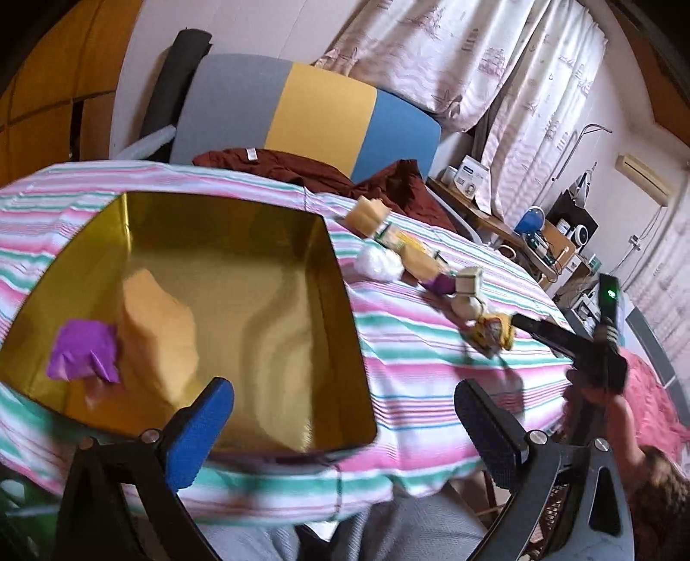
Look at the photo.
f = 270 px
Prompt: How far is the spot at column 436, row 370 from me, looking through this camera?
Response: 26.9 centimeters

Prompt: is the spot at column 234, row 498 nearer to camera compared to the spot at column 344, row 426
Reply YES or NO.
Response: YES

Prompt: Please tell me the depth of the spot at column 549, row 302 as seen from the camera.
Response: 73.1 centimeters

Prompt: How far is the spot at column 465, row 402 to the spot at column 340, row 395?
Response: 12.4 centimeters

